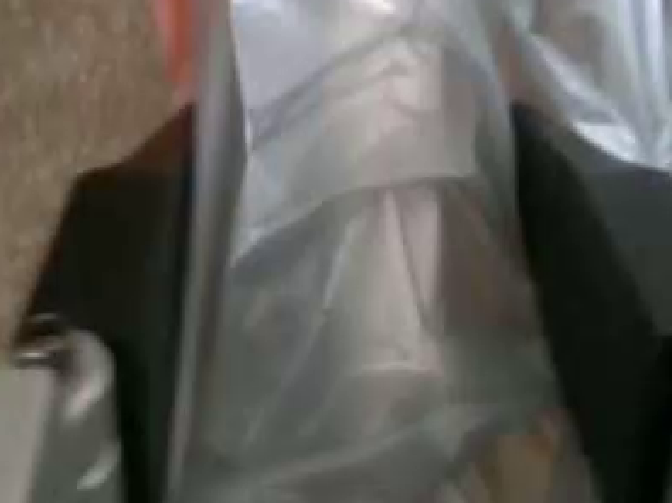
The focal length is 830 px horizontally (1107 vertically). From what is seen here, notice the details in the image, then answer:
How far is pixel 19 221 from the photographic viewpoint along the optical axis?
37.3 centimetres

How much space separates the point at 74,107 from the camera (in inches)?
15.24

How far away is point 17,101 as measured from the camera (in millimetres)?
384

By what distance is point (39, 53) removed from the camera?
1.277ft

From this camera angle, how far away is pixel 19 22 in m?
0.39
